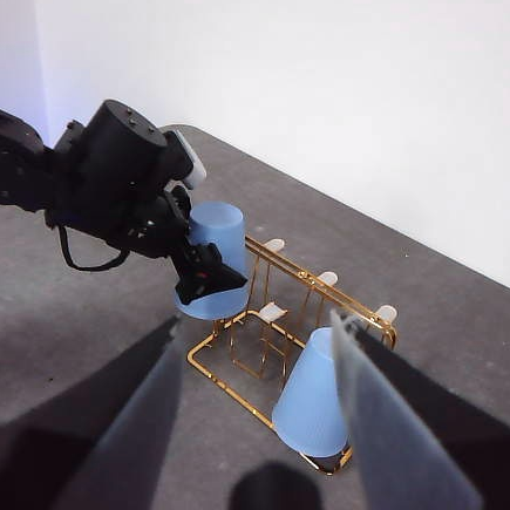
fingertip offset to the blue cup seen at (307,415): right by 37 millimeters, down by 278 millimeters, forward by 300 millimeters
